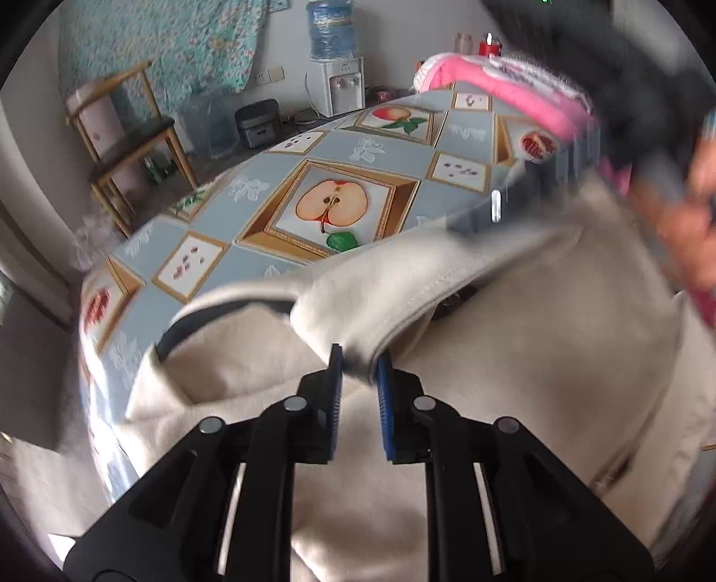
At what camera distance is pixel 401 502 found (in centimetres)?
11.0

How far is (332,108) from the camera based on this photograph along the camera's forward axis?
1387 mm

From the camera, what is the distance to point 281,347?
16.9 cm

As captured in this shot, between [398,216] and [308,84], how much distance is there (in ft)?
5.447

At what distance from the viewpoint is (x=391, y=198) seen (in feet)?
0.805

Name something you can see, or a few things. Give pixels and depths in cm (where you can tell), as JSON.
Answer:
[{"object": "fruit-patterned blue counter cloth", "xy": [277, 197], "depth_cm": 25.7}, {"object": "wooden chair", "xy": [130, 147]}, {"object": "white water dispenser", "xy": [337, 81]}, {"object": "pink blanket", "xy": [506, 85], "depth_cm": 36.9}]

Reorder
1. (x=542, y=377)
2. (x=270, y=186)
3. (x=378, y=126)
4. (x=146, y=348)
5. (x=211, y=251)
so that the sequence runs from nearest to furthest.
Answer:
(x=542, y=377)
(x=146, y=348)
(x=211, y=251)
(x=270, y=186)
(x=378, y=126)

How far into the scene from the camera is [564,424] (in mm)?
115

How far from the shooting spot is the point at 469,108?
34.7 cm

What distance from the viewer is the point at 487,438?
65mm

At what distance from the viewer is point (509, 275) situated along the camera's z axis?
0.570 feet

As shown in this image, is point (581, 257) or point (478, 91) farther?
point (478, 91)

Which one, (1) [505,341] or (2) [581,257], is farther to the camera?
(2) [581,257]

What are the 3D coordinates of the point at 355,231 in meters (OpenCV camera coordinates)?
(-0.003, -0.044, 0.225)

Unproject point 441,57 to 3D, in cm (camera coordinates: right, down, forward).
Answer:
(19.5, -54.1, 46.6)

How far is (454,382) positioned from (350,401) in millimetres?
59

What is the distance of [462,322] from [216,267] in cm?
19.8

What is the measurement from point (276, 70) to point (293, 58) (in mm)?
126
